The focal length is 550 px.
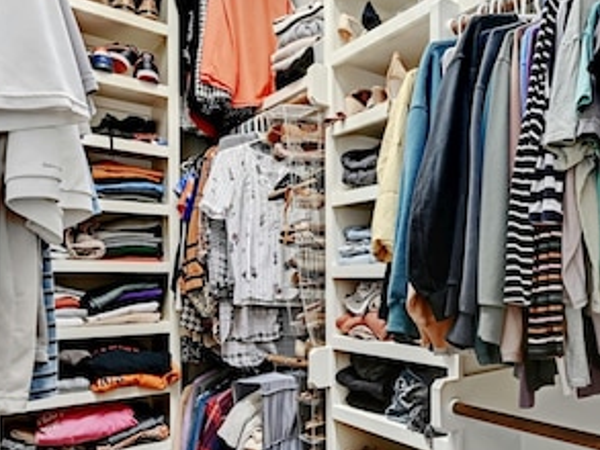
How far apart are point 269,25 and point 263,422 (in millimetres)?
1559

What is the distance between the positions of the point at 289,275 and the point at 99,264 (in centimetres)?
68

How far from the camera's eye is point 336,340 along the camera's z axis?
1686 mm

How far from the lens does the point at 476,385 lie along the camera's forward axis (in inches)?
47.1

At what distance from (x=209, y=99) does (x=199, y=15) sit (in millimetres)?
314

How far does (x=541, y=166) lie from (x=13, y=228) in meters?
0.82

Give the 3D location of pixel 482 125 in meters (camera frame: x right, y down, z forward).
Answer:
(0.31, -0.17, 0.90)

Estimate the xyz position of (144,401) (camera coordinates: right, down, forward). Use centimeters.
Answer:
(-60, 73, 238)

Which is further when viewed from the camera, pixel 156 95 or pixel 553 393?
pixel 156 95

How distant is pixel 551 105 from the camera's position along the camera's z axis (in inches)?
30.0

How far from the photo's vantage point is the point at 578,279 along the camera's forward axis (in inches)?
28.3

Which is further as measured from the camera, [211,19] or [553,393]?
[211,19]

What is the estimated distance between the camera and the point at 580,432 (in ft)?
3.00

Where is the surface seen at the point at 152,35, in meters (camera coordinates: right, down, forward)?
(-0.52, -0.71, 2.42)

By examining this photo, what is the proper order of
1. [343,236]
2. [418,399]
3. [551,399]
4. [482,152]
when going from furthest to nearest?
[343,236] > [418,399] > [551,399] > [482,152]

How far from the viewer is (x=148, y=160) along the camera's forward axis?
2.47 metres

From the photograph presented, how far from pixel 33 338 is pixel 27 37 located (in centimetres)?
45

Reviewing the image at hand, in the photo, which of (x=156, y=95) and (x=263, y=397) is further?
(x=156, y=95)

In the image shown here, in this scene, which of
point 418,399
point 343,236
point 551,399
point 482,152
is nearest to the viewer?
point 482,152

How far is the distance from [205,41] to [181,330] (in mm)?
1085

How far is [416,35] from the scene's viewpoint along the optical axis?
5.01 feet

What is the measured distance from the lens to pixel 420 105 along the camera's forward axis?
1044 mm

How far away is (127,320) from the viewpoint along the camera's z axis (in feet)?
7.26
